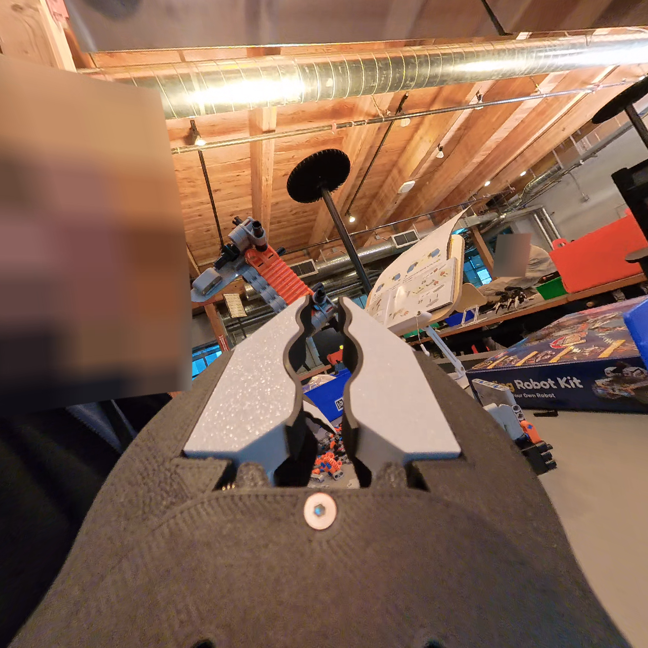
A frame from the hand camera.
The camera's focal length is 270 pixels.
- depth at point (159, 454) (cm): 6.2
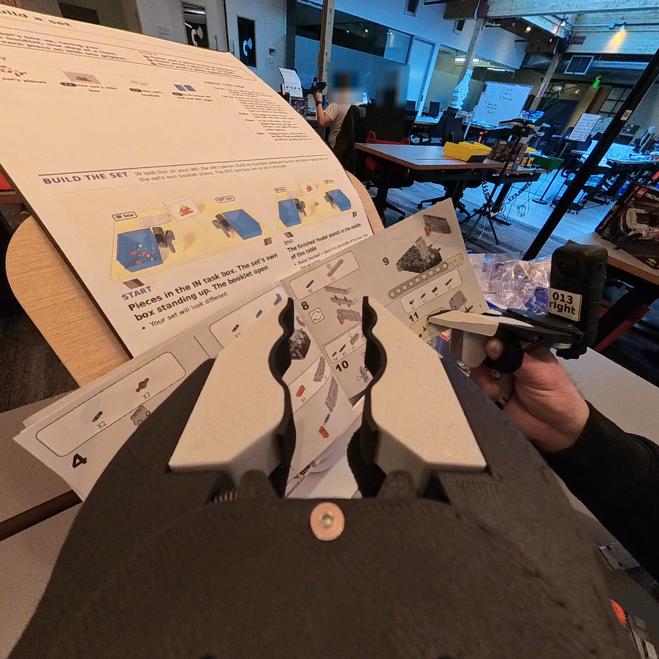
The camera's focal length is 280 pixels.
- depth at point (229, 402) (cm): 7.7
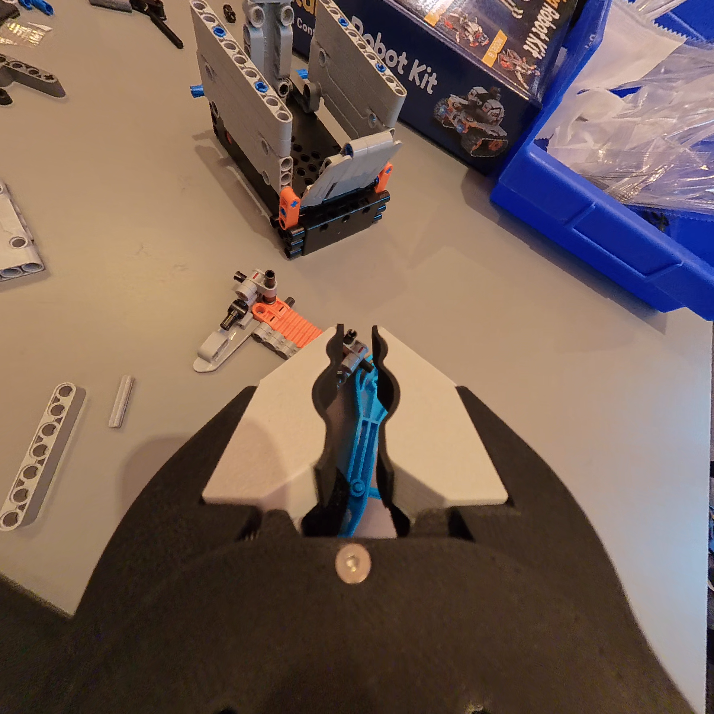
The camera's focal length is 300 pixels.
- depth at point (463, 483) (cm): 6.6
